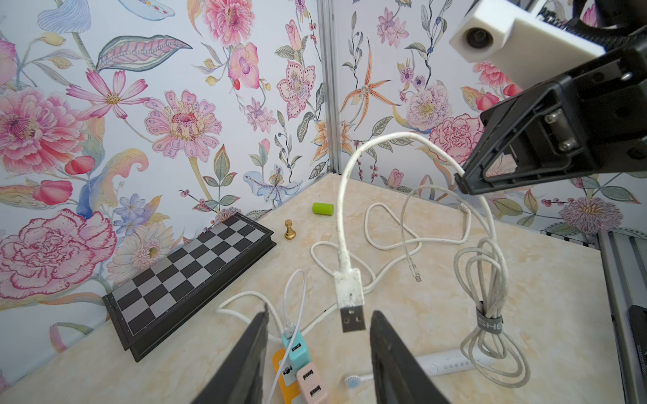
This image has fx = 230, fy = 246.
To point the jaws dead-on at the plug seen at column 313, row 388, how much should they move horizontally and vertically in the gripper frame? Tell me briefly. The gripper should go 0.8 cm left and 21.4 cm down.
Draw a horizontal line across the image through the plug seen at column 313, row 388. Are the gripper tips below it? No.
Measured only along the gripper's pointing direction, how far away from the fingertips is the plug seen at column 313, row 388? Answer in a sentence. The approach depth from the fingertips to the plug seen at column 313, row 388 is about 7.7 cm.
